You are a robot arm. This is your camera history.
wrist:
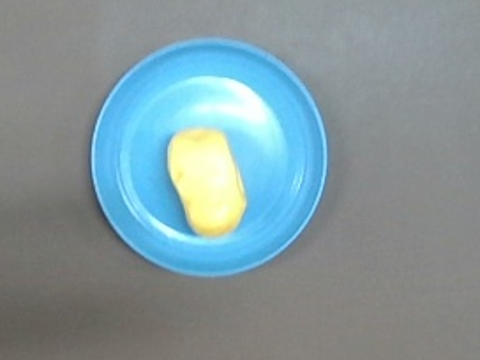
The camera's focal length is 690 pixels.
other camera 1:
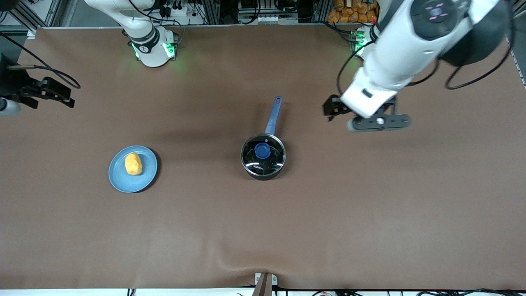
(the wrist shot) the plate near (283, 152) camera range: 58.4 centimetres.
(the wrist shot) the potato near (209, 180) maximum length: 9.1 centimetres.
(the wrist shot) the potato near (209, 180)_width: 5.3 centimetres.
